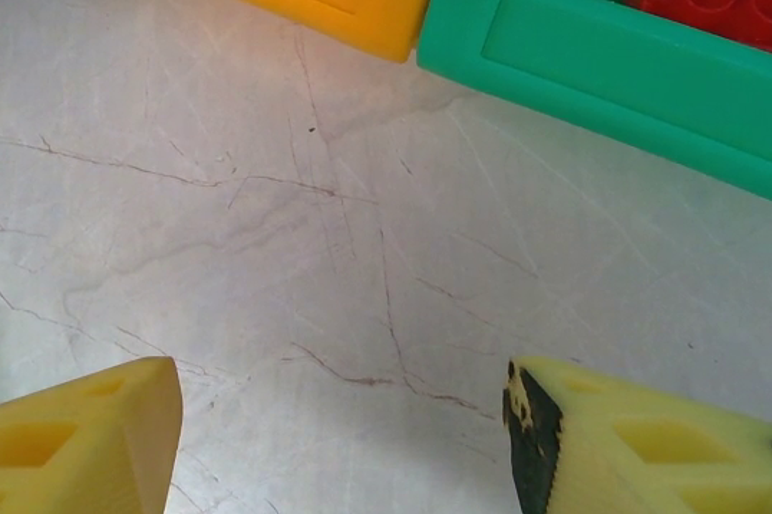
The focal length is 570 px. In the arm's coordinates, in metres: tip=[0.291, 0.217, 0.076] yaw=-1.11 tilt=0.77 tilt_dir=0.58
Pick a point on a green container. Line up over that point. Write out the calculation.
Green container: pixel (528, 22)
Where the gripper would land: (369, 372)
Gap right in the image: about 0.041 m
Gap up in the image: about 0.076 m
Image right, in the arm's axes = (cos(yaw), sin(yaw)) = (cos(-1.11), sin(-1.11)) = (0.445, -0.896)
Image up, in the arm's axes = (-sin(yaw), cos(yaw)) = (0.896, 0.445)
Move = gap right * image right + gap up * image up = 0.041 * (0.445, -0.896) + 0.076 * (0.896, 0.445) = (0.086, -0.003) m
New position = tip + move = (0.291, 0.217) + (0.086, -0.003) = (0.377, 0.214) m
Length of the move = sqrt(0.086^2 + (-0.003)^2) = 0.086 m
Lined up before moving (within 0.02 m)? 0.086 >= 0.02, so no
